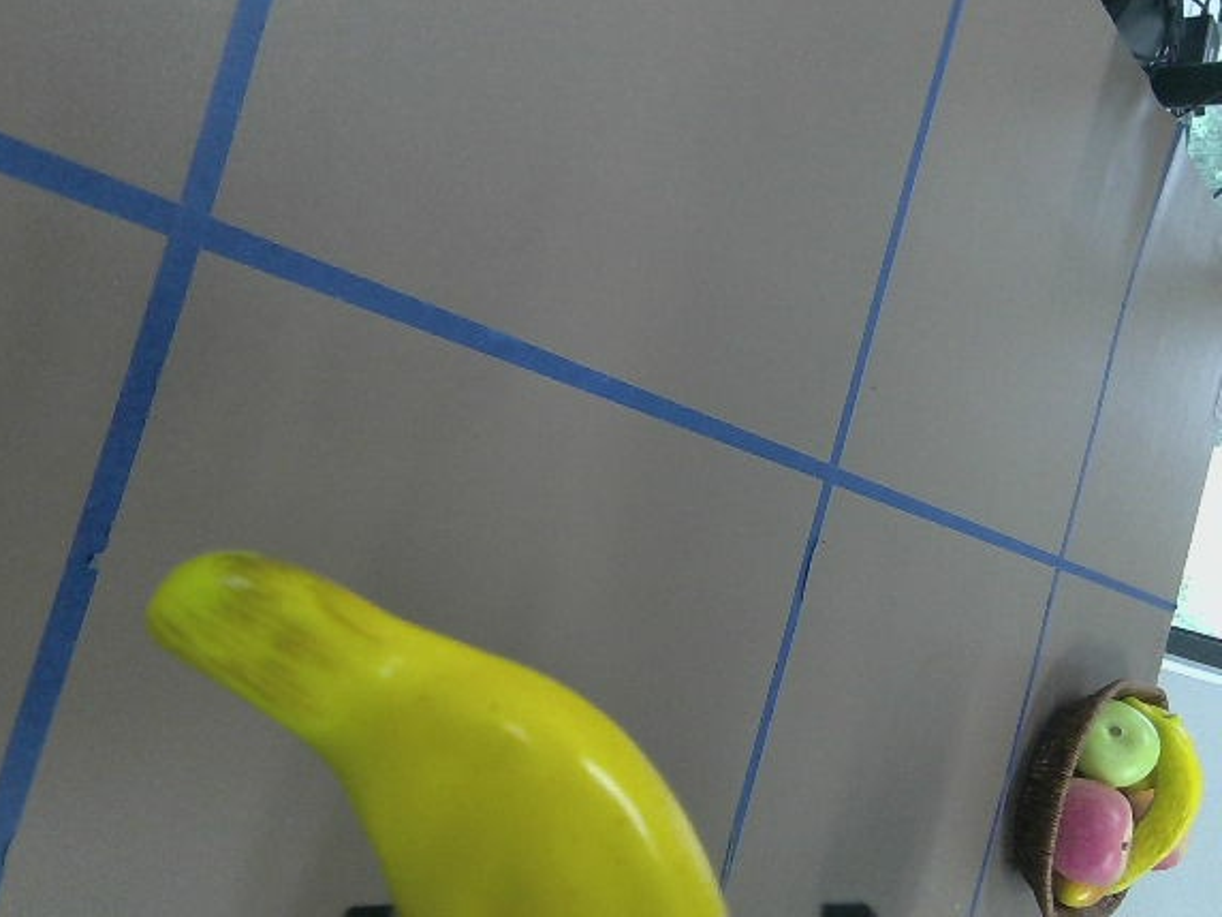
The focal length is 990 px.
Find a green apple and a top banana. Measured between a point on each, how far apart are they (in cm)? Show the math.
Green apple: pixel (1120, 755), depth ≈ 84.6 cm
Top banana: pixel (507, 800), depth ≈ 11.2 cm
Difference in the image plane ≈ 56.3 cm
Depth difference = 84.6 − 11.2 = 73.4 cm
Distance = √(difference in the image plane² + depth difference²) = √(56.3² + 73.4²) = 92.5 cm
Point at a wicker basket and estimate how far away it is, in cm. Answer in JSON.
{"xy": [1054, 762], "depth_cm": 83.3}
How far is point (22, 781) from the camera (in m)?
0.29
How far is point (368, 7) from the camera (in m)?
0.33
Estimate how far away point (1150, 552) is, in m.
1.01
